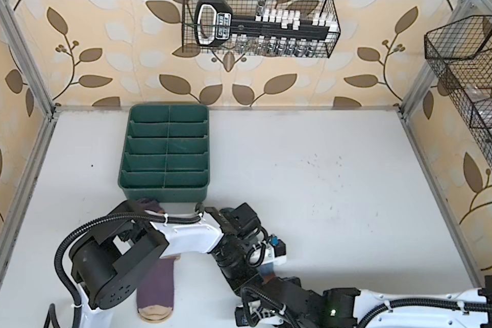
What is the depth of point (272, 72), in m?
1.151
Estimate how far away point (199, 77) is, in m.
1.169
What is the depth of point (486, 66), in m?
0.873
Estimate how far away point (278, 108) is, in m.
1.227
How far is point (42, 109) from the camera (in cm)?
123.5
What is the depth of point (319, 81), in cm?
118.1
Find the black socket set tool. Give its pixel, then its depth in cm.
(216, 24), 85.2 cm
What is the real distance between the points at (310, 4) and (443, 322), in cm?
75.3
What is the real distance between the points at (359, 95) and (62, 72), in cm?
94.6
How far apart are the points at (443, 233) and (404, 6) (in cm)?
59.4
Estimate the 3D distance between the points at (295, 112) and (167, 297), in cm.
69.5
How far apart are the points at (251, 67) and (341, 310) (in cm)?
74.2
